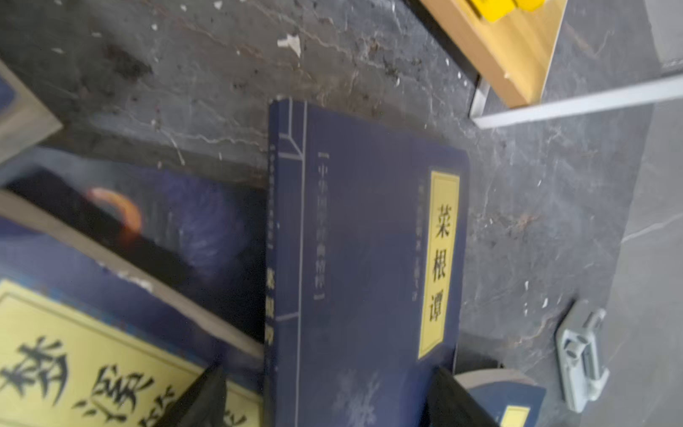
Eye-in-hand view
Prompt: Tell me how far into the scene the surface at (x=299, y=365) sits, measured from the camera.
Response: The camera is 0.099 metres from the surface at (x=299, y=365).

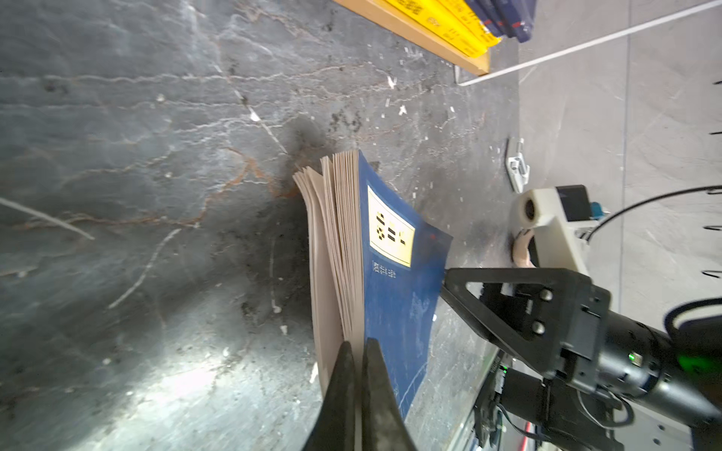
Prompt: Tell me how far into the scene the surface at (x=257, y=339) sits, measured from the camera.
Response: The camera is 0.129 metres from the surface at (x=257, y=339).

